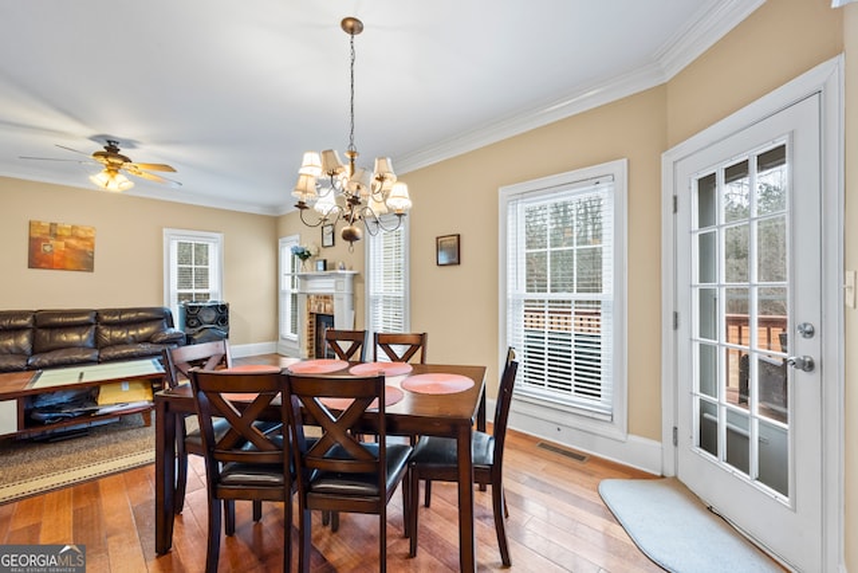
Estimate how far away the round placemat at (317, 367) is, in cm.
225.0
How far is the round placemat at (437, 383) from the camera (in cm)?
193.5
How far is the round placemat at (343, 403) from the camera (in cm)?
163.4
